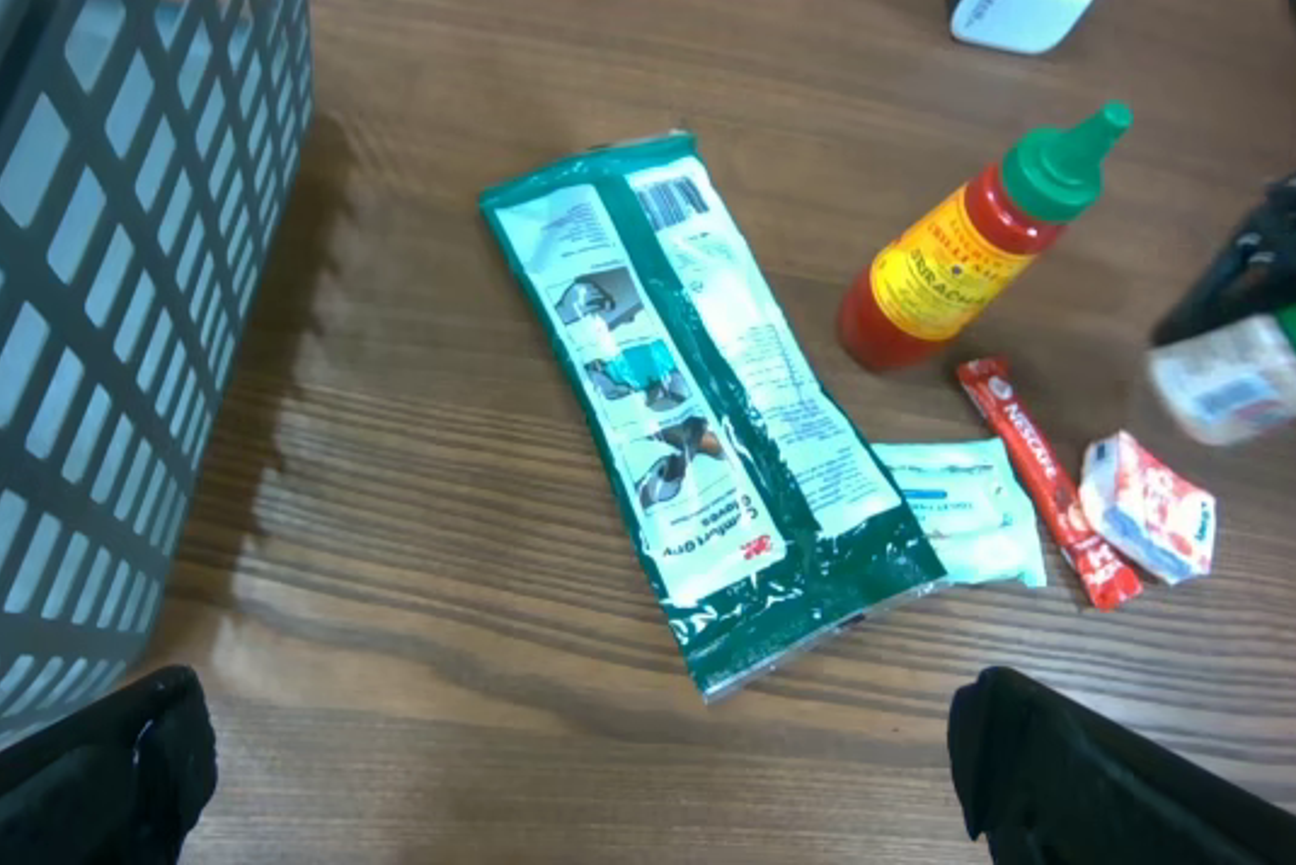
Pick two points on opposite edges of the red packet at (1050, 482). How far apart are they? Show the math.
Physical size ≈ 15.1 cm
Edge pixels: (977, 361), (1121, 600)
Size in the image = √((1121 − 977)² + (600 − 361)²) = 279 px
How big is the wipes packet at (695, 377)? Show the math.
Physical size ≈ 29.4 cm
Edge pixels: (585, 154), (822, 634)
Size in the image = √((822 − 585)² + (634 − 154)²) = 535 px
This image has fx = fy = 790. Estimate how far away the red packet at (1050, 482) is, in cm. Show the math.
Depth = focal length × physical size ÷ size in the image = 790 × 15.1 ÷ 279 = 42.8 cm
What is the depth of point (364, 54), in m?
0.47
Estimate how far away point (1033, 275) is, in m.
0.51
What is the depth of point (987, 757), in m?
0.09
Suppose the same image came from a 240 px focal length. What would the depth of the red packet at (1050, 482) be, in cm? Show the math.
Depth = focal length × physical size ÷ size in the image = 240 × 15.1 ÷ 279 = 13.0 cm
